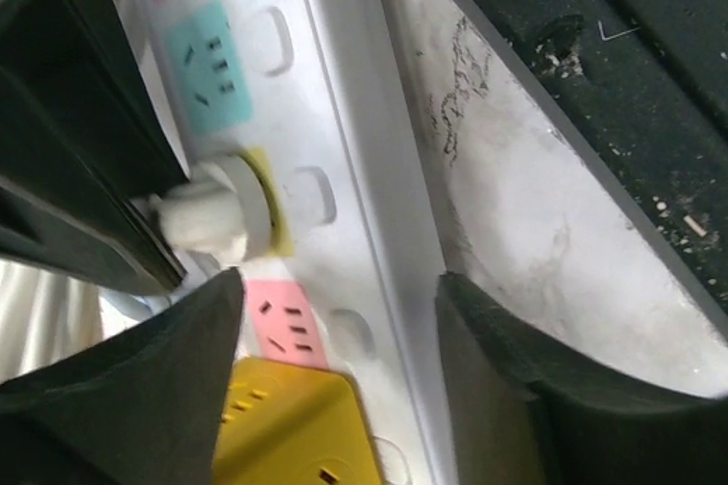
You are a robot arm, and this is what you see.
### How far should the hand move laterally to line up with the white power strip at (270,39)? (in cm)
Left by 1.9 cm

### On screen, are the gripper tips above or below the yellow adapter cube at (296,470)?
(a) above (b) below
(a)

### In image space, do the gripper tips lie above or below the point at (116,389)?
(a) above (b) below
(a)

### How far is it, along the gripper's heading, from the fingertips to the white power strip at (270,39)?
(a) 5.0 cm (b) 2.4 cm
(a)

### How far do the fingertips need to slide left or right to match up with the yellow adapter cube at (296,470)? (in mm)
Left by 12 mm

